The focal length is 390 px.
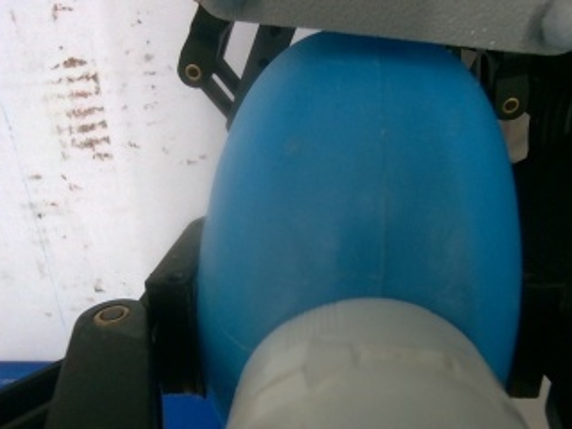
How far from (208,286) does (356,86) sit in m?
0.046

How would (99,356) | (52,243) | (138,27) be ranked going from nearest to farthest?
(99,356)
(138,27)
(52,243)

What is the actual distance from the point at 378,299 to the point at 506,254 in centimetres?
2.6

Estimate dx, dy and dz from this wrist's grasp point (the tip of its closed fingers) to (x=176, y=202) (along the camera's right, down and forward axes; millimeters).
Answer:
(-102, -17, 204)

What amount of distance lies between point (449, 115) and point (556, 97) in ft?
1.609

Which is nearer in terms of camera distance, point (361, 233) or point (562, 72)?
point (361, 233)

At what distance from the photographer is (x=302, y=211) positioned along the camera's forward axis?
0.219 feet

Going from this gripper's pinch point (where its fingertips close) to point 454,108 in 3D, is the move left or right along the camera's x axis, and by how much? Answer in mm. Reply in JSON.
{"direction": "right", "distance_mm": 18}

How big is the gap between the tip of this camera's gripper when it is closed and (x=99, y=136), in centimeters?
25.8

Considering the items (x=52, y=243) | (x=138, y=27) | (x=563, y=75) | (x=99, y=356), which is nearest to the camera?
(x=99, y=356)

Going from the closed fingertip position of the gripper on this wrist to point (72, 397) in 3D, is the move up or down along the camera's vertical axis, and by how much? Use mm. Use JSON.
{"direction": "down", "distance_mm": 18}

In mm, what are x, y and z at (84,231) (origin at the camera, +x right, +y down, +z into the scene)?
(-170, 14, 333)

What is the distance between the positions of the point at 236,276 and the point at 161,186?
0.263 metres

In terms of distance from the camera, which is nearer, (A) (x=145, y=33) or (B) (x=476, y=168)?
(B) (x=476, y=168)

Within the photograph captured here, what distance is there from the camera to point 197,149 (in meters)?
0.302

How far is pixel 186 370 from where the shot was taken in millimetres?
79

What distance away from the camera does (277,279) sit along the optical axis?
0.218ft

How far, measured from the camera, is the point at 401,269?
64mm

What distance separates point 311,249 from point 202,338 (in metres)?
0.029

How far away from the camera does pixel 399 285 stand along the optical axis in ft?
0.210

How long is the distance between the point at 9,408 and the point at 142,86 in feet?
0.876

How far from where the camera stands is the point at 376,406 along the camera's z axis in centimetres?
4.6

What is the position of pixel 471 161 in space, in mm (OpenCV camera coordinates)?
(33, -9, 67)

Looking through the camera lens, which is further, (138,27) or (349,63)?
(138,27)

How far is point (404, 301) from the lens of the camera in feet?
0.210

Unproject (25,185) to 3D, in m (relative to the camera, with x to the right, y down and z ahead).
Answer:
(-0.214, -0.024, 0.324)

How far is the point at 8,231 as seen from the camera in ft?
1.112
